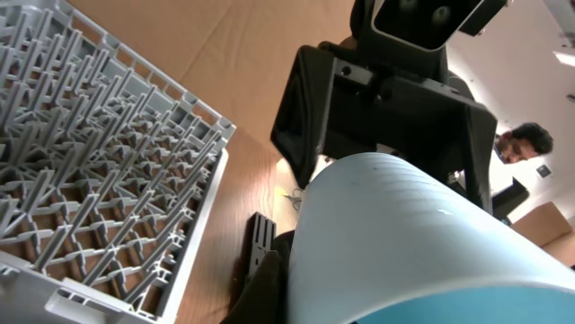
> Work out how far the spot at (x=341, y=193) is from the camera's viewpoint. Roughly is fine.
91 mm
> Who's farther from the camera here, the spot at (x=104, y=33) or the spot at (x=498, y=264)?
the spot at (x=104, y=33)
> Tell me the distance between the spot at (x=341, y=193) and the spot at (x=76, y=49). Roughly is fine.
715 mm
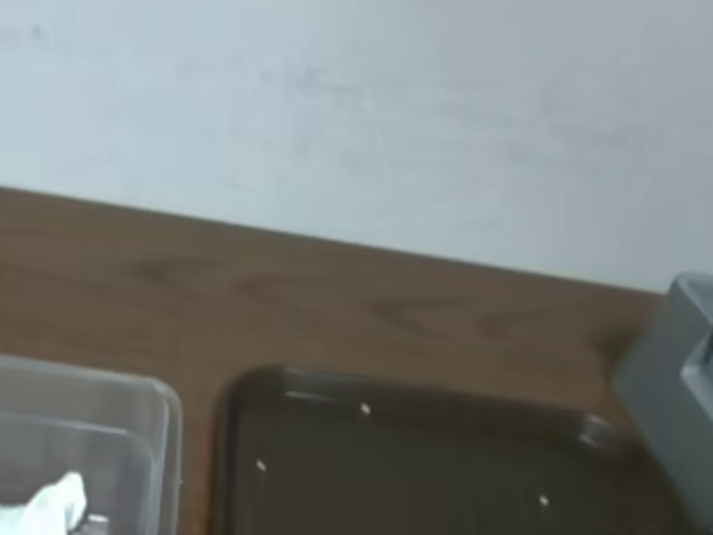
> Work out how far the spot at (x=121, y=15) is from the camera's viewpoint. Roughly is fine.
579 mm
> Who's farther from the camera here, the spot at (x=241, y=281) or the spot at (x=82, y=503)?
the spot at (x=241, y=281)
> Tell me the distance between the spot at (x=313, y=441) and the spot at (x=89, y=385). Roughly is fine.
178 mm
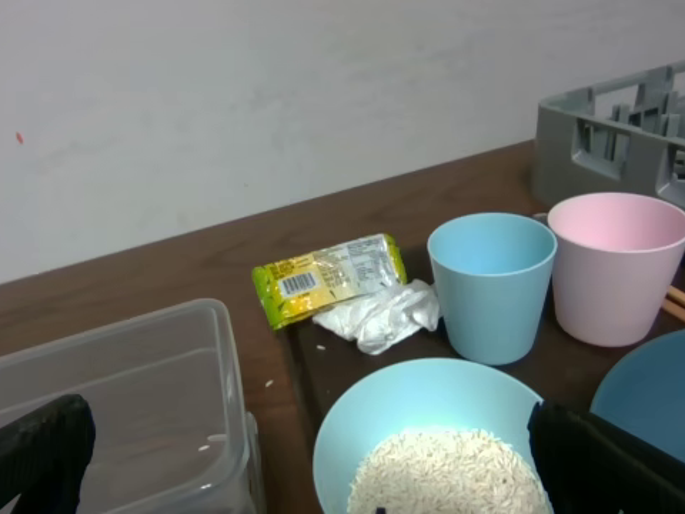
> Work out how far the spot at (x=110, y=83) is from the camera's viewpoint. Roughly is fine.
495 mm
> Who's farther from the camera here, the spot at (x=552, y=113) or the spot at (x=453, y=436)?
the spot at (x=552, y=113)
> Tell me the distance between the spot at (x=2, y=296) and the spot at (x=401, y=291). Roughly is fine.
483 mm
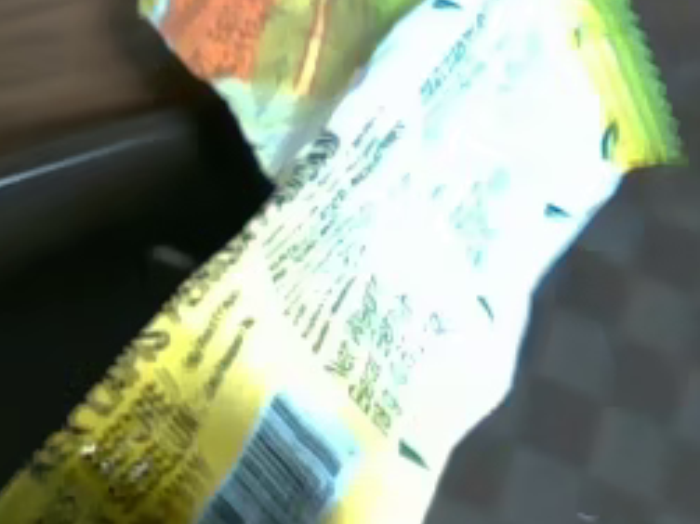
> Work out how far the spot at (x=556, y=321) is from the camera's viewpoint. Roughly is fine.
157 mm
> Who's farther from the camera here, the spot at (x=135, y=71) or the spot at (x=85, y=360)?
the spot at (x=135, y=71)
> Tell me the distance between the spot at (x=556, y=321) and the spot at (x=20, y=411). Roughly is fine.
87 mm
